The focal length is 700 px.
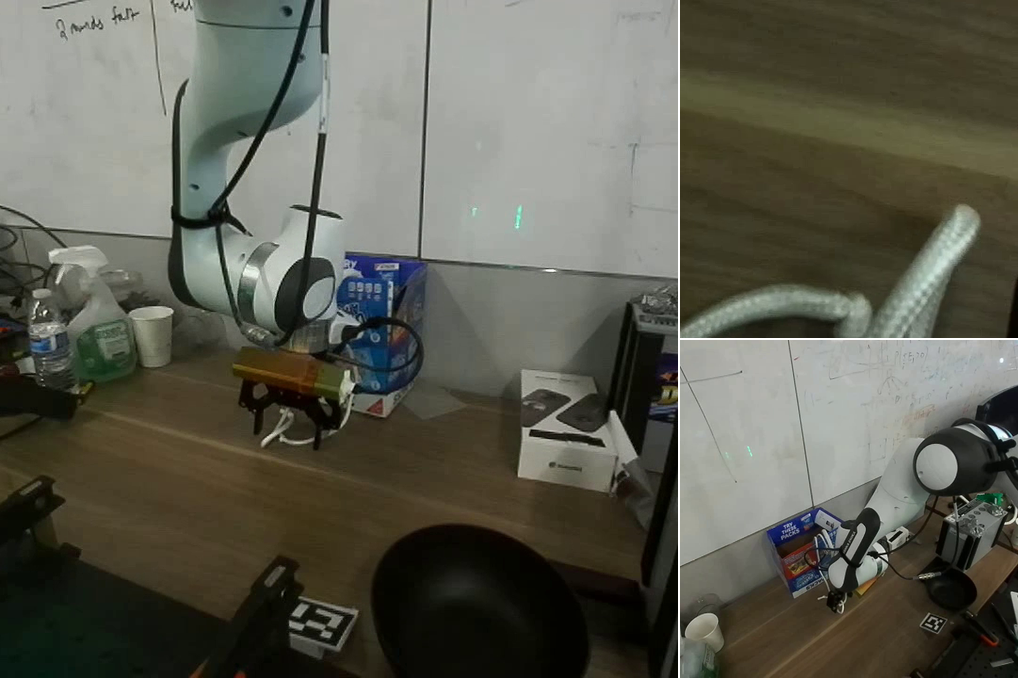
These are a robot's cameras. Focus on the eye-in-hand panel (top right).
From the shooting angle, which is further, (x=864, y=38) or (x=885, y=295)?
(x=885, y=295)

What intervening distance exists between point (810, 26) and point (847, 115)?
22 millimetres

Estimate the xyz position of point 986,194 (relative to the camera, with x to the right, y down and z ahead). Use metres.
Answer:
(0.032, 0.006, 0.178)

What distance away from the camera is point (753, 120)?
0.493 feet

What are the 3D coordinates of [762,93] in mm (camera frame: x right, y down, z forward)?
(-19, -16, 149)

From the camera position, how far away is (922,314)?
0.595ft

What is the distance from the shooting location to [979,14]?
0.162 meters

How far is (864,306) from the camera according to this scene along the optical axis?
175mm

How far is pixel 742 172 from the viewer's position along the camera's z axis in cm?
15.3

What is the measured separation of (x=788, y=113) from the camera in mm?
153

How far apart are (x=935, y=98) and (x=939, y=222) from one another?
31 mm

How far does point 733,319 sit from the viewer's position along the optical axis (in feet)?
0.534

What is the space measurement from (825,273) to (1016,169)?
52 millimetres

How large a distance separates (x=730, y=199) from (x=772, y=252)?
0.017 meters

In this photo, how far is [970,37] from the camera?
163 millimetres

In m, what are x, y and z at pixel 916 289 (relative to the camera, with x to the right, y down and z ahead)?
(0.015, 0.029, 0.173)

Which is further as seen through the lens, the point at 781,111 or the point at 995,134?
the point at 995,134

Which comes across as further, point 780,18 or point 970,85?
point 970,85

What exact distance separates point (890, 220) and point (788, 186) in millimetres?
27

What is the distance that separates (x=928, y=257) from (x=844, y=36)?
0.057 m

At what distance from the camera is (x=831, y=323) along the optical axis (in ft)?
0.575
